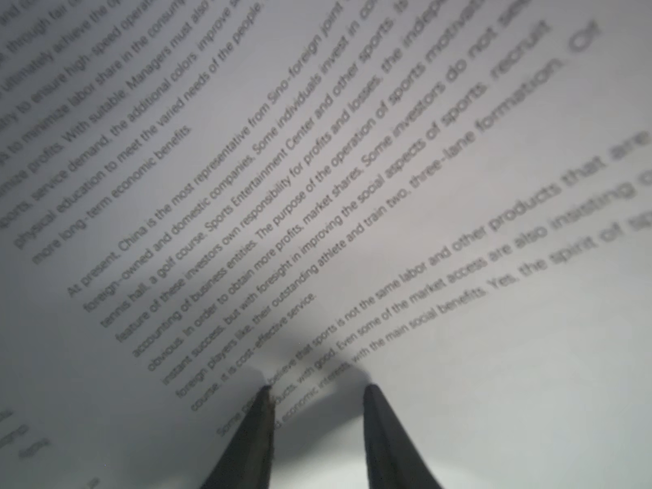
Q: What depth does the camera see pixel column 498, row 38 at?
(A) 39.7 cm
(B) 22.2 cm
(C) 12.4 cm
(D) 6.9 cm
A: (D) 6.9 cm
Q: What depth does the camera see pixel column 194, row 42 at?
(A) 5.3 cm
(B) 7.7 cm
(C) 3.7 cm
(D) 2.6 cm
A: (B) 7.7 cm
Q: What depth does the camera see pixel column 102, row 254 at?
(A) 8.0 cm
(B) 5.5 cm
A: (A) 8.0 cm
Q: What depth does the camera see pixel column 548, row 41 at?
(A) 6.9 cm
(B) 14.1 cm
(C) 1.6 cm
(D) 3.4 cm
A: (A) 6.9 cm
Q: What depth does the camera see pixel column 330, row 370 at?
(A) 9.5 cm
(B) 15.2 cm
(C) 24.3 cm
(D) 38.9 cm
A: (A) 9.5 cm
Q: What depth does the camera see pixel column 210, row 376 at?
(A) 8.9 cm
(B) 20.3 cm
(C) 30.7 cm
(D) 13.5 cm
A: (A) 8.9 cm
